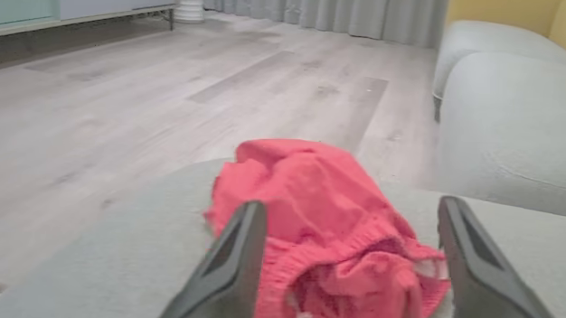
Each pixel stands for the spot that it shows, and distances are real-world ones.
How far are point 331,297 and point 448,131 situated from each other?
3.114 feet

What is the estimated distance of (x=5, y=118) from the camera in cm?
150.4

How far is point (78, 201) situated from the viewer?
1.10 meters

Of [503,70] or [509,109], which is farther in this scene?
[503,70]

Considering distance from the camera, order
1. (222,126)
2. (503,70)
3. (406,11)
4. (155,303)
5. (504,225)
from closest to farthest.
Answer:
(155,303) < (504,225) < (503,70) < (222,126) < (406,11)

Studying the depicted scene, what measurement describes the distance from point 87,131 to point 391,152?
97.7cm

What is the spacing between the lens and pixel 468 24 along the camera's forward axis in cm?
235.3

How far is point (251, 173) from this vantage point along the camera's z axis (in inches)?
11.89

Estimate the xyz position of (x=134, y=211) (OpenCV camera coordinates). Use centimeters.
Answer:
(-13.4, 4.9, 42.7)

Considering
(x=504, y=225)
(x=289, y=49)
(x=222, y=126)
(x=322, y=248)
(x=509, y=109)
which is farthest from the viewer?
(x=289, y=49)

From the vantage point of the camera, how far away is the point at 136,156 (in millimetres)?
1328

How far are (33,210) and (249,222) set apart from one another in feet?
3.63

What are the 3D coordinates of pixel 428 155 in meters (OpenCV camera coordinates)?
(0.513, -0.012, 1.511)

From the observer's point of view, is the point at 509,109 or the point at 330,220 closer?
the point at 330,220

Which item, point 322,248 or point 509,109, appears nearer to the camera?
point 322,248

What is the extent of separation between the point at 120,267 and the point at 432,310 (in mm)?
227

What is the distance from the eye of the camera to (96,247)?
371 mm

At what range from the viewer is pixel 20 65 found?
2.03 m

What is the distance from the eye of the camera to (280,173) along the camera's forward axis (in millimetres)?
290

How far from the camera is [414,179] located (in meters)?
1.32

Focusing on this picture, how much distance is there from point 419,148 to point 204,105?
2.740ft

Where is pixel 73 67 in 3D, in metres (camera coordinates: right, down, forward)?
(-0.903, -0.399, 2.084)

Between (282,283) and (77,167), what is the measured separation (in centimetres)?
115.2
